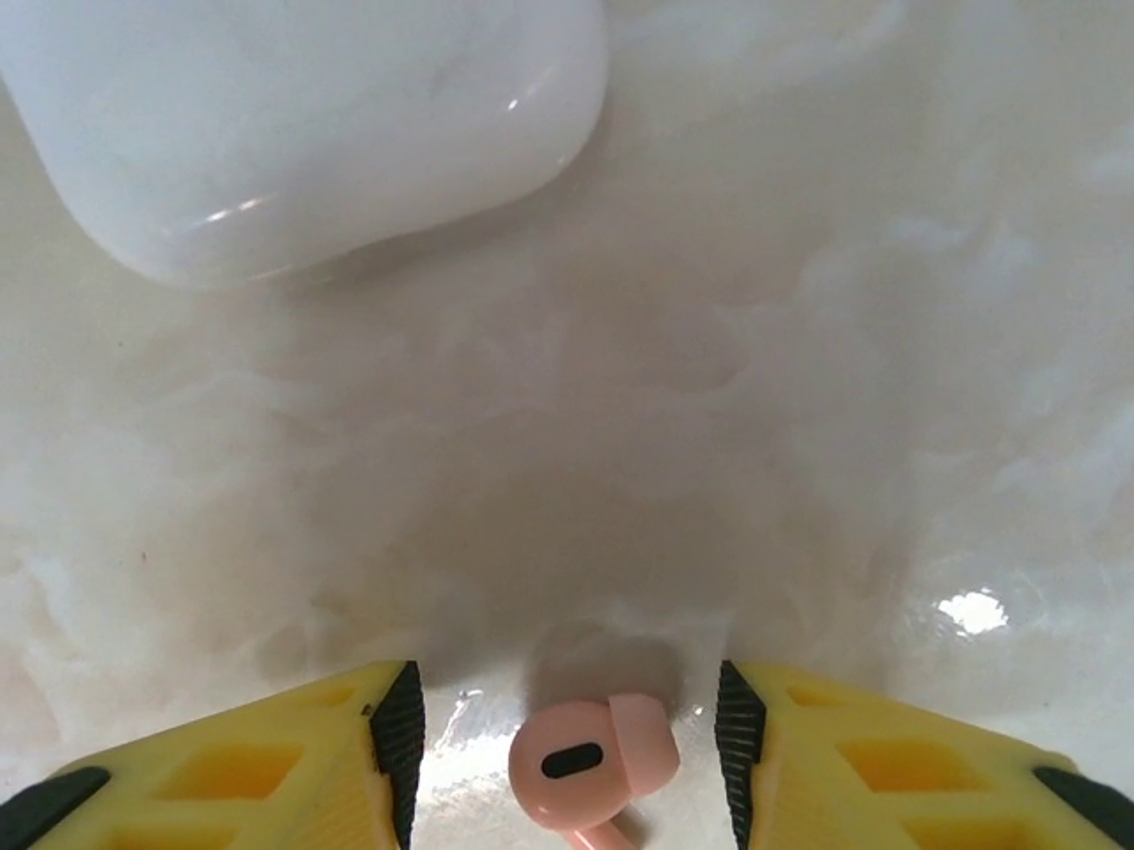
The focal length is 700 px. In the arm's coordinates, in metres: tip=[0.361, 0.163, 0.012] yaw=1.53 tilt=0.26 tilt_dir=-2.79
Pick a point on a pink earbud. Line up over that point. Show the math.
Pink earbud: pixel (594, 762)
Spot straight below the gripper: (573, 686)
Offset right in the picture ≈ 0.003 m
Offset up in the picture ≈ -0.007 m
Picture right, in the arm's axes = (cos(yaw), sin(yaw)) = (cos(1.53), sin(1.53)) = (0.041, 0.999)
Picture up, in the arm's axes = (-sin(yaw), cos(yaw)) = (-0.999, 0.041)
Move = offset right * picture right + offset up * picture up = 0.003 * (0.041, 0.999) + (-0.007) * (-0.999, 0.041) = (0.007, 0.003) m
Goal = tip + move = (0.361, 0.163) + (0.007, 0.003) = (0.368, 0.166) m
Distance to move = sqrt(0.007^2 + 0.003^2) = 0.008 m
Lined up before the move (within 0.02 m)? 0.008 < 0.02, so yes
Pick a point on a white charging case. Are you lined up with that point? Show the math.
White charging case: pixel (302, 124)
Spot straight below the gripper: (573, 686)
Offset right in the picture ≈ -0.024 m
Offset up in the picture ≈ 0.069 m
Picture right, in the arm's axes = (cos(yaw), sin(yaw)) = (cos(1.53), sin(1.53)) = (0.041, 0.999)
Picture up, in the arm's axes = (-sin(yaw), cos(yaw)) = (-0.999, 0.041)
Move = offset right * picture right + offset up * picture up = -0.024 * (0.041, 0.999) + 0.069 * (-0.999, 0.041) = (-0.070, -0.021) m
Goal = tip + move = (0.361, 0.163) + (-0.070, -0.021) = (0.291, 0.142) m
Distance to move = sqrt((-0.070)^2 + (-0.021)^2) = 0.073 m
Lined up (within 0.02 m)? 0.073 >= 0.02, so no
